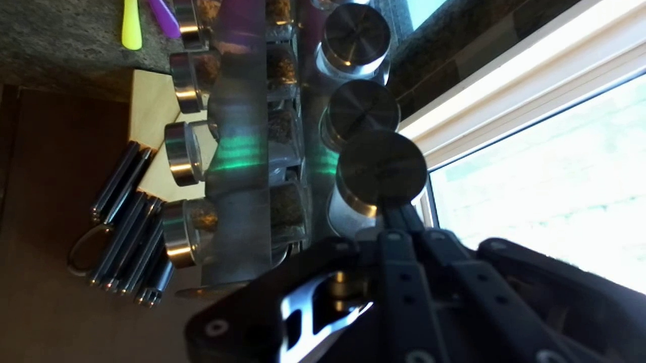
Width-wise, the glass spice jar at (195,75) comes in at 30 millimeters.
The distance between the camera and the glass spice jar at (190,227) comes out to 232 millimeters.
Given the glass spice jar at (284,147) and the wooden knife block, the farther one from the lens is the wooden knife block.
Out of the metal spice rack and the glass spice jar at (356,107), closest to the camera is the glass spice jar.
